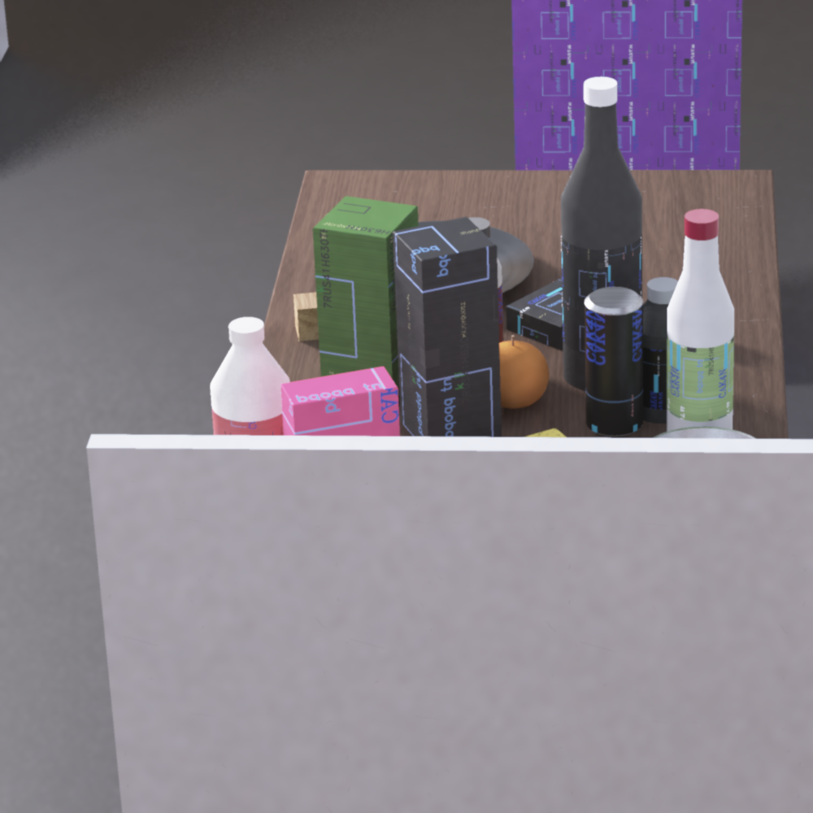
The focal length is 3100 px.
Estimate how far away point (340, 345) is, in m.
2.925
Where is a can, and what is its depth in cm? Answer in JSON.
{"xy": [614, 362], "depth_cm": 282.8}
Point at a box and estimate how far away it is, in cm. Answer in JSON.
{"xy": [448, 330], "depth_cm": 280.4}
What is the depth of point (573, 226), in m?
2.881
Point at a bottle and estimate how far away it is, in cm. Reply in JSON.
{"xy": [597, 223], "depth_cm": 286.7}
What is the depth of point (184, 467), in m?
2.238
